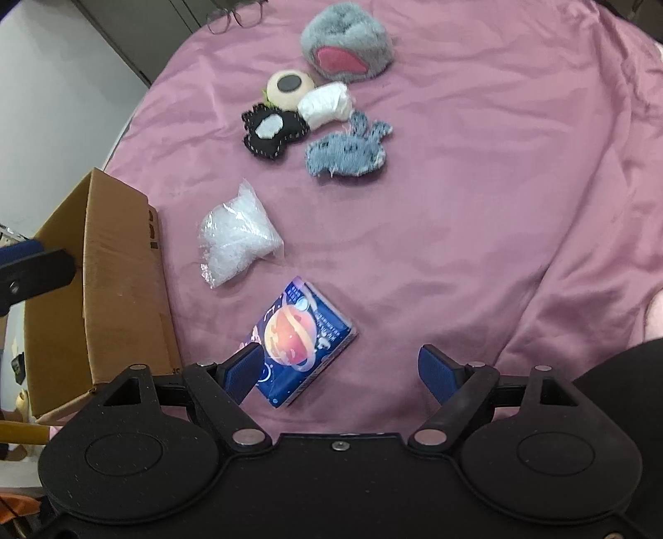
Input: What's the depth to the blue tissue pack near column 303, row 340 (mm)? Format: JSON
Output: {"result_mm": 176}
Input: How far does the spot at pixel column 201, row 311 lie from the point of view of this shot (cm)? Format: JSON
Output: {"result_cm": 23.1}
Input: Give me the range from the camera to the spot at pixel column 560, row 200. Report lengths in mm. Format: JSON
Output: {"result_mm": 171}
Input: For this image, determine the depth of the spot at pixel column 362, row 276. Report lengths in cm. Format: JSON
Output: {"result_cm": 19.6}
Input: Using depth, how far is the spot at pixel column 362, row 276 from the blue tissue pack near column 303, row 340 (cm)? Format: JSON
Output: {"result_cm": 5.5}
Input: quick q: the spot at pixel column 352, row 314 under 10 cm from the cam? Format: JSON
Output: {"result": false}
